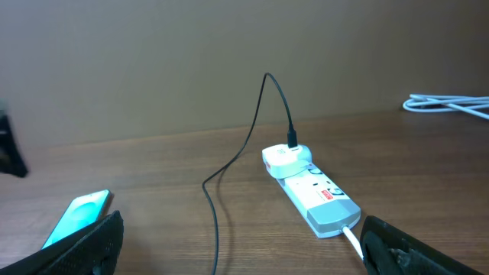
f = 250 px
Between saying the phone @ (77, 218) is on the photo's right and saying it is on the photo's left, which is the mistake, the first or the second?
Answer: the first
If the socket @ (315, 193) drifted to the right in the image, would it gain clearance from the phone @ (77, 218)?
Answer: yes
